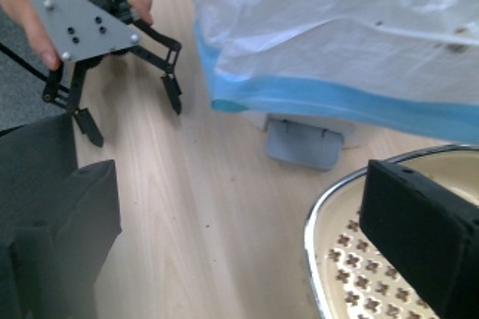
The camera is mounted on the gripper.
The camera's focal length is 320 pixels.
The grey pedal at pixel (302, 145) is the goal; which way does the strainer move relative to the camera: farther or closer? farther
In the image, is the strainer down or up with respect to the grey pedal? down
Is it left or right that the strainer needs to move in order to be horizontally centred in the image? left
